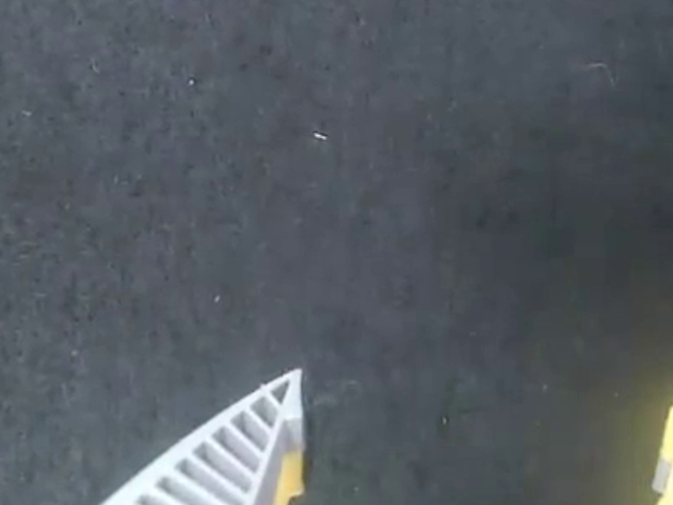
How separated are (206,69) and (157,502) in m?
0.177

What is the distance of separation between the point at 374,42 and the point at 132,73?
0.255 ft

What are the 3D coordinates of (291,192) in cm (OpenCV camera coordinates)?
(-1.4, -1.9, 24.8)

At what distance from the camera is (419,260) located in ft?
0.807

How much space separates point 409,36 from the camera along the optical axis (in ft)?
0.819

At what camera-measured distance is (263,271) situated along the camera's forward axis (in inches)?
9.71

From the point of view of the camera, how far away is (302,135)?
24.9 centimetres

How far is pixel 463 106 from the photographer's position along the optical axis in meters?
0.248

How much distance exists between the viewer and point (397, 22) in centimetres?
25.0

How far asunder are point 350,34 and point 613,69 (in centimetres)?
8.7

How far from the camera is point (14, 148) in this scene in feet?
0.821

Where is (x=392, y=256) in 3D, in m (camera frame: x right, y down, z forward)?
(0.018, 0.001, 0.246)

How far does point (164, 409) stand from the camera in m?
0.245

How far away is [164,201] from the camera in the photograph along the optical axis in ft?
0.816

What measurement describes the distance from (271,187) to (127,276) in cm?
5.3

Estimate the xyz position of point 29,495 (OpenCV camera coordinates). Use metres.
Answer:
(-0.094, 0.075, 0.244)

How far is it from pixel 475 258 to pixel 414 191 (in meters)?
0.029

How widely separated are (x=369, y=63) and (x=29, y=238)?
121 mm
